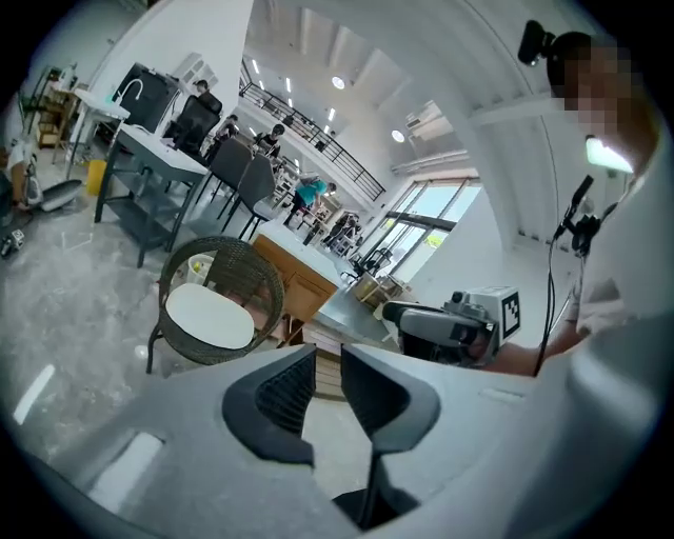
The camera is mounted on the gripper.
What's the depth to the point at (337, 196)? 6.34m
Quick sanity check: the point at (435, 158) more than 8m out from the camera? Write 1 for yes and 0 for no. 0
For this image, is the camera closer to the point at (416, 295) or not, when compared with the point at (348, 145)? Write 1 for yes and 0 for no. 1
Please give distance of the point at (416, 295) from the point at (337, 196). 5.18m
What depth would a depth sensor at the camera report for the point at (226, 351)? 0.51m
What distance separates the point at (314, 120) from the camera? 4.89m
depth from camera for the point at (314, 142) 5.31m
